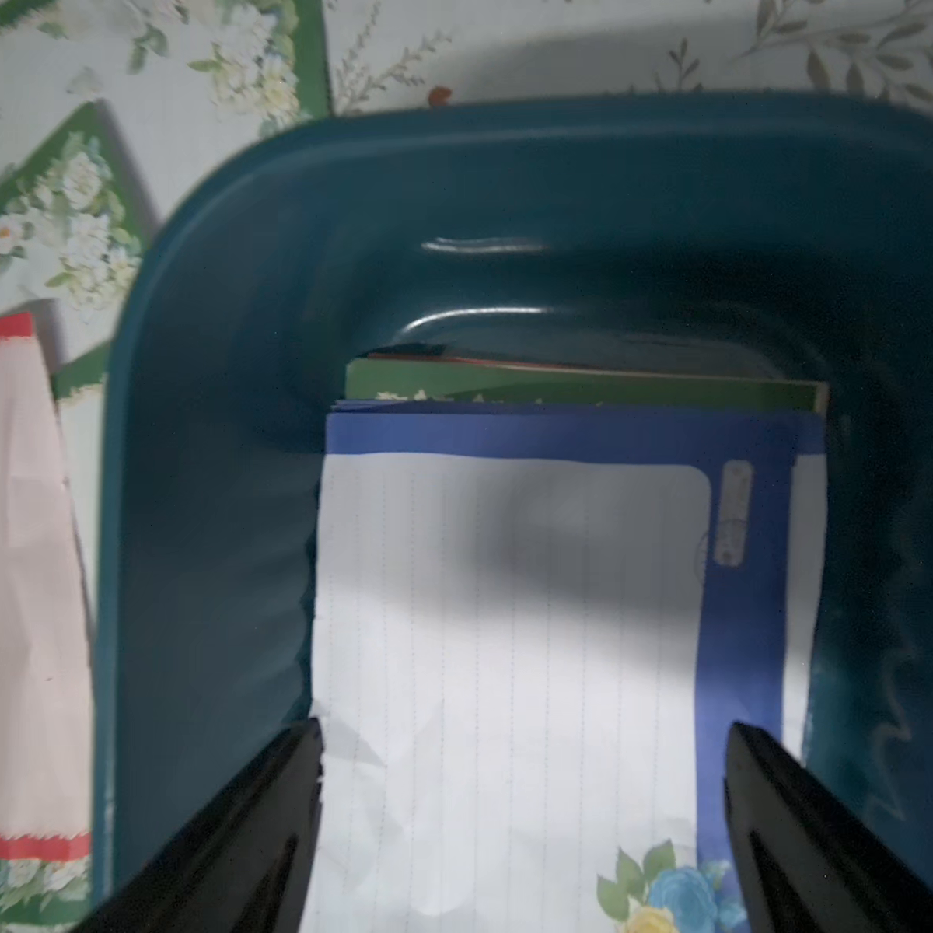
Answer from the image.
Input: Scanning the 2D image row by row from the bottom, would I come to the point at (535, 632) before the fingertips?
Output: no
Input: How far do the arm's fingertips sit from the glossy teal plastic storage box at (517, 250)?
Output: roughly 0.100 m
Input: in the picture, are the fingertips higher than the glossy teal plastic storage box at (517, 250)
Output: no
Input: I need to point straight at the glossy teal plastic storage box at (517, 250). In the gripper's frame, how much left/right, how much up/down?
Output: left: 0.004 m and up: 0.074 m
